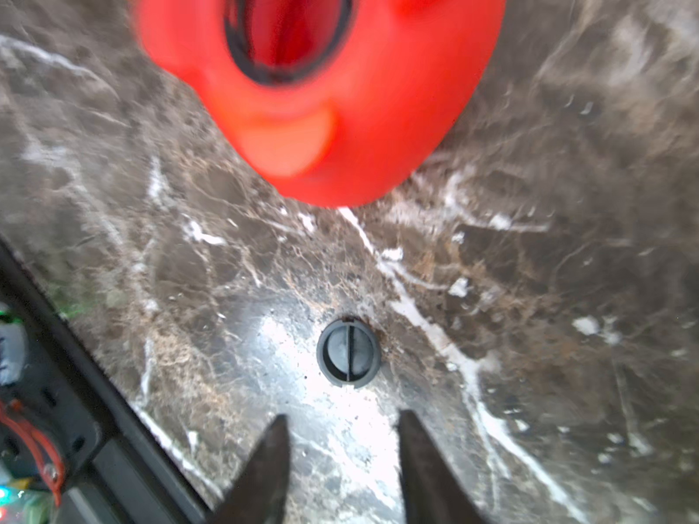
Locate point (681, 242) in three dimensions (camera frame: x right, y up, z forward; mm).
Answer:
(164, 9, 147)

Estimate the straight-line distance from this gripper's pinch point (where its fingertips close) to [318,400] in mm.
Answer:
80

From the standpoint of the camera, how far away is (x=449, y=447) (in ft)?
0.518

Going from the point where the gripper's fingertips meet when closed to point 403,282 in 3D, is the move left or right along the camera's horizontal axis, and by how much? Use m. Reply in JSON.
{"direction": "right", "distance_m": 0.032}

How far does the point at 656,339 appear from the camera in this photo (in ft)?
0.481

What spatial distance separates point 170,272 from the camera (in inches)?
7.43

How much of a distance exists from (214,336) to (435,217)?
149mm

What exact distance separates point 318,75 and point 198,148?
0.469 ft

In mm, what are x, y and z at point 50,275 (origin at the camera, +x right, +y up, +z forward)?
(-212, -9, 203)

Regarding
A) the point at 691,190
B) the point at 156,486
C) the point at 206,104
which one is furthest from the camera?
the point at 156,486

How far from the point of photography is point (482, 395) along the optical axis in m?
0.157

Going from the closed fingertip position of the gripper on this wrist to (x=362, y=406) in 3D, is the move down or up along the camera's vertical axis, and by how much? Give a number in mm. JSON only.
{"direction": "down", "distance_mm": 26}

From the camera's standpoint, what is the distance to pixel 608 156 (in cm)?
15.4

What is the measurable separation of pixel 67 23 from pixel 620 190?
1.234ft

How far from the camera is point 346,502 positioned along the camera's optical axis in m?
0.165

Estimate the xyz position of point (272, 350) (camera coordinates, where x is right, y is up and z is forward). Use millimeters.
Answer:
(-46, -50, 176)

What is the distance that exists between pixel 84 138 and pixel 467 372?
290 mm

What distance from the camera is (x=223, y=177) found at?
186mm

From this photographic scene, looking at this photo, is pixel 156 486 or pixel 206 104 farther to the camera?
pixel 156 486

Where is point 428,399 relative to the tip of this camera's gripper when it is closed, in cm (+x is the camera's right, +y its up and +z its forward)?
(4.4, -1.9, 6.5)

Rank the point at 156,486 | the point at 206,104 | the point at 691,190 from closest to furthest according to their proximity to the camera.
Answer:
the point at 206,104
the point at 691,190
the point at 156,486

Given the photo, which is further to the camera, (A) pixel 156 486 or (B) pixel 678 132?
(A) pixel 156 486

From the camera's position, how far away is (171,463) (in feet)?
0.598

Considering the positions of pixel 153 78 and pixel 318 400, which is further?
pixel 153 78

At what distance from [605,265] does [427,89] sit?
13.5 cm

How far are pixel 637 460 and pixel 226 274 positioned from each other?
9.25 inches

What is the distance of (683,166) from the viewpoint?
149 mm
